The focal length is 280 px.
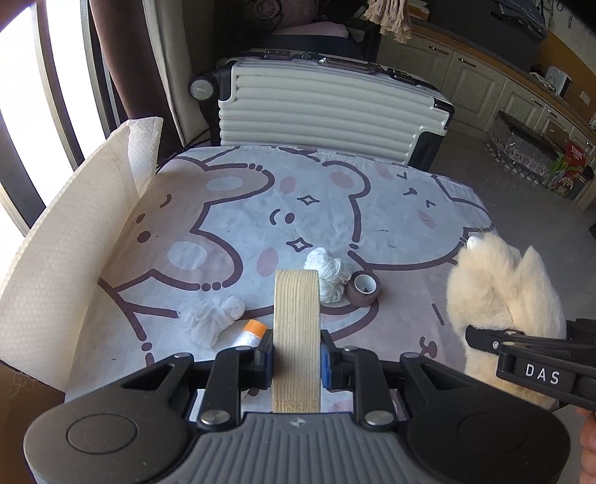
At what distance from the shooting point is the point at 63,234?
24.9 cm

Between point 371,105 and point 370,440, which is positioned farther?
point 371,105

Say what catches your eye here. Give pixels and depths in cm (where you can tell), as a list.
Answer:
- ribbed white suitcase (328, 108): 46.4 cm
- plush toy (503, 294)
- bear-print cloth (261, 209): 43.4 cm
- white paper-towel sheet (71, 238): 26.5 cm
- brown tape roll (363, 289): 36.0 cm
- white yarn ball (328, 270): 31.7 cm

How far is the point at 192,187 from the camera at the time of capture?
0.459 m

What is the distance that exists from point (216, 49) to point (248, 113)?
326mm

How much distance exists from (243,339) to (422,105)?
51.9 centimetres

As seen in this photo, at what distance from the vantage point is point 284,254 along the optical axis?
38.6 centimetres

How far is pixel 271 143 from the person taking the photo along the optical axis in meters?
0.533

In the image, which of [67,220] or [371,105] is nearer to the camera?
[67,220]

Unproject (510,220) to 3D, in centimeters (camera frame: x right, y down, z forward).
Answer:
(83.3, -18.8, 82.9)

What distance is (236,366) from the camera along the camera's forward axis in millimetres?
84

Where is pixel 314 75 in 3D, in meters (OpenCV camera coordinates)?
(0.033, -0.348, 0.411)

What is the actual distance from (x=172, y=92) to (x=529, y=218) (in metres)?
1.321

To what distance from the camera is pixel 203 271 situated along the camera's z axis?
36.0cm

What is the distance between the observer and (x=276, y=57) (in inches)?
17.19

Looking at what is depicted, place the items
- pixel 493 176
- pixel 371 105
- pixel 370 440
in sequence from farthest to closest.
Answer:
pixel 493 176 → pixel 371 105 → pixel 370 440

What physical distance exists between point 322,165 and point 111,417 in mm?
528

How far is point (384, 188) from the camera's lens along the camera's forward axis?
496 mm
